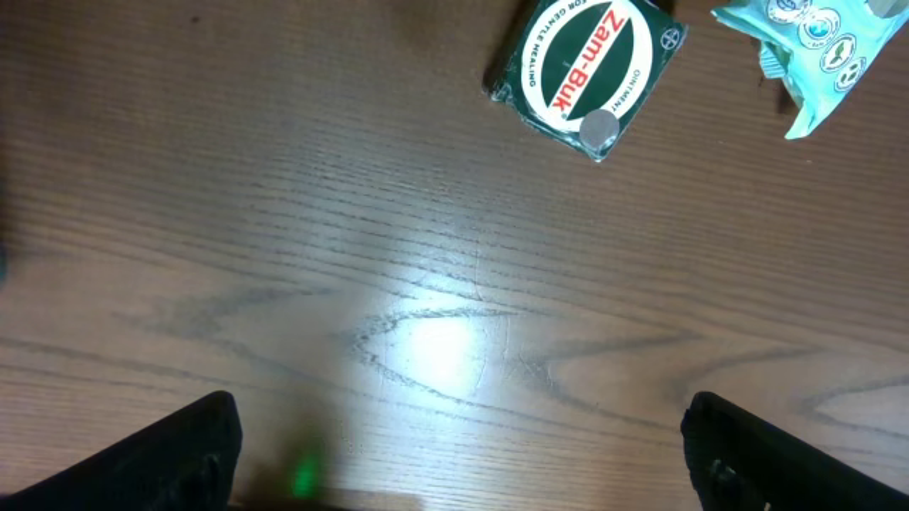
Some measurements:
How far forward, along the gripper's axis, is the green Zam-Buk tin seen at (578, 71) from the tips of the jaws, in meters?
0.135 m
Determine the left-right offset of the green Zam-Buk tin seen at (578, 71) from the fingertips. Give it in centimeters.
5.1 cm right
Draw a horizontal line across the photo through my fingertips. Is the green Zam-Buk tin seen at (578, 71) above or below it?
above
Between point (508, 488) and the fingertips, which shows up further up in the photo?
the fingertips
